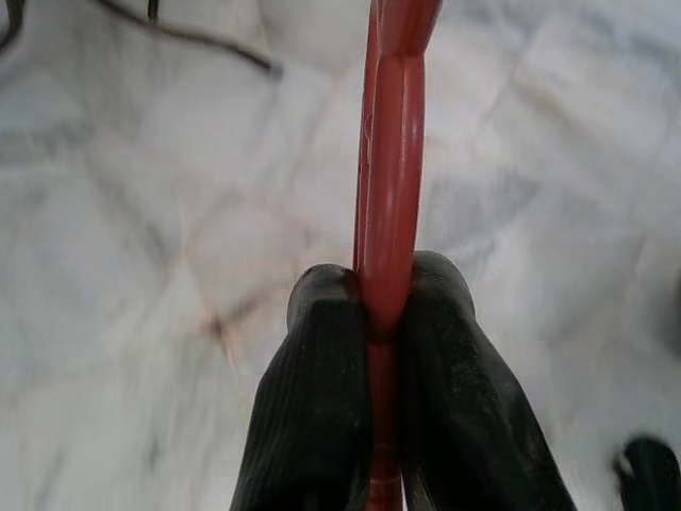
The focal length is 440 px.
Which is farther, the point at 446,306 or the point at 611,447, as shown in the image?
the point at 611,447

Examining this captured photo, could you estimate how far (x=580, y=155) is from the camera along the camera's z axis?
0.752 m

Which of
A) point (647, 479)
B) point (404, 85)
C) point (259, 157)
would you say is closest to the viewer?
point (404, 85)

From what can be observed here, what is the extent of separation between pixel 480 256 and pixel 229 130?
50.4cm

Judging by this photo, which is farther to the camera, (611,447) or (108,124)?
(108,124)

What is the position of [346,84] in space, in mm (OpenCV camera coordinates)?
(4, -320, 809)

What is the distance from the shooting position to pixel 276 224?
74.0 cm

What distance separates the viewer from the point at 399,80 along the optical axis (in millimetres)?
66

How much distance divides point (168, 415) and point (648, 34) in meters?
1.075

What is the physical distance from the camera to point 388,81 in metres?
0.066

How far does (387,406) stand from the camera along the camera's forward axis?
0.073 metres

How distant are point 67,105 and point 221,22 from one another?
13.74 inches

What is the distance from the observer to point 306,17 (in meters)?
0.859

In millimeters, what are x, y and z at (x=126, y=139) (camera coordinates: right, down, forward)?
(-416, -220, 820)

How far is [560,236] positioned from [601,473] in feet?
1.136

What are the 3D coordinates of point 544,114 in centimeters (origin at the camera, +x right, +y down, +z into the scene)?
(35.9, -25.3, 77.2)

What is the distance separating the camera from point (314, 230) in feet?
2.385

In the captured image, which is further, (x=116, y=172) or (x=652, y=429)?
(x=116, y=172)

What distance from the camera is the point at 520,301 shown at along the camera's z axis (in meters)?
0.664

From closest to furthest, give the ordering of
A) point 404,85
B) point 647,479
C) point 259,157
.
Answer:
point 404,85
point 647,479
point 259,157

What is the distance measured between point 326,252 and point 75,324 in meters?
0.464

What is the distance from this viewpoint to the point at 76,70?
874 millimetres

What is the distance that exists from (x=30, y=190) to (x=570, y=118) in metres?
1.012
